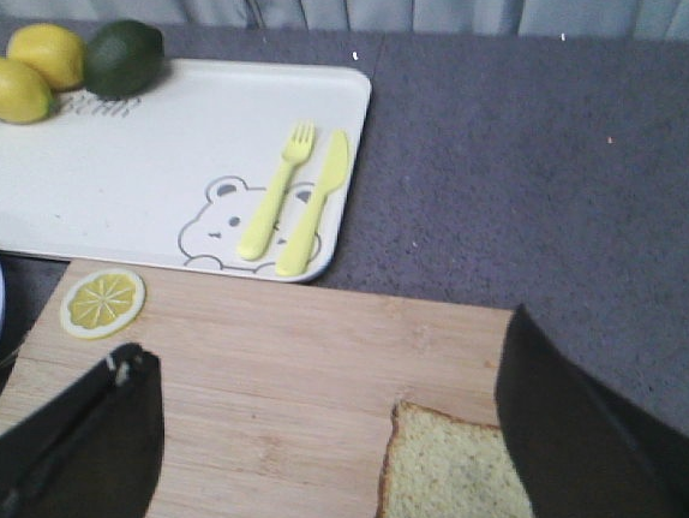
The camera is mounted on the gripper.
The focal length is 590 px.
How big a vertical shift, in the gripper's frame, aims the gripper at the plain bread slice located at (450, 474)? Answer: 6.6 inches down
Sideways move to line up with the plain bread slice located at (450, 474), please. Answer: 2.7 inches right
Approach-axis distance from fingertips to the plain bread slice located at (450, 474), please. Answer: 6.0 inches
